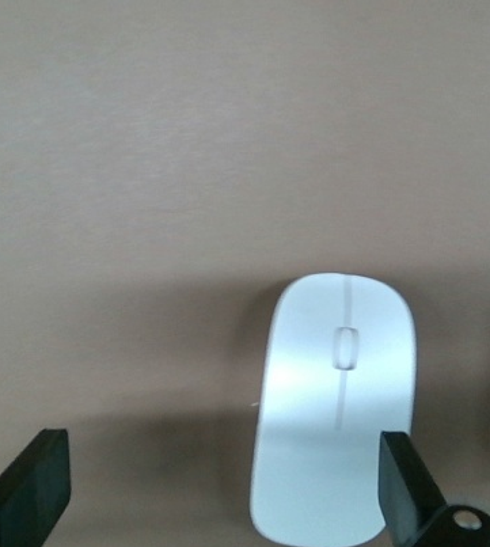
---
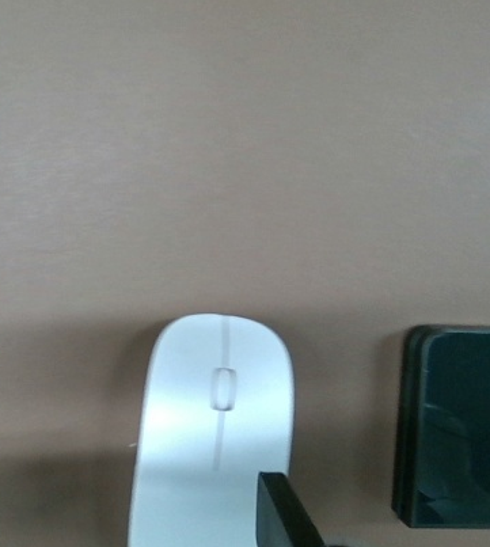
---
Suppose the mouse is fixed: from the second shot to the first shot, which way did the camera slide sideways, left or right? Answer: Left.
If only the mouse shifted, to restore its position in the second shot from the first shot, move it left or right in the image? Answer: Left.
